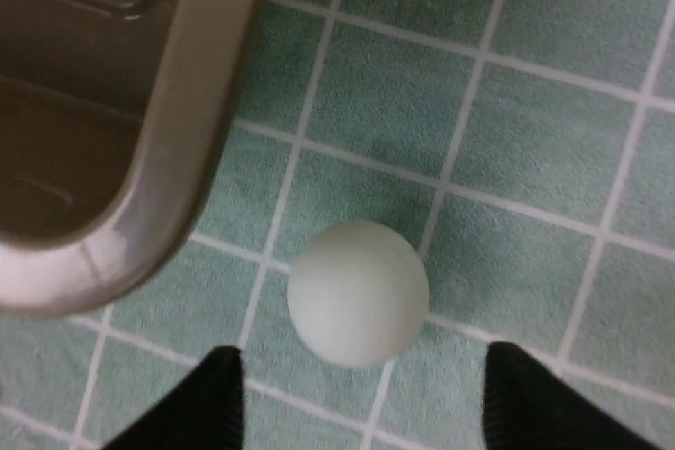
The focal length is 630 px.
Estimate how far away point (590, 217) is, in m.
0.190
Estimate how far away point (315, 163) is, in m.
0.205
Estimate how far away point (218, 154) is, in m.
0.120
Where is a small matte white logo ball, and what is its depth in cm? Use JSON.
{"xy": [358, 282], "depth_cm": 16.7}
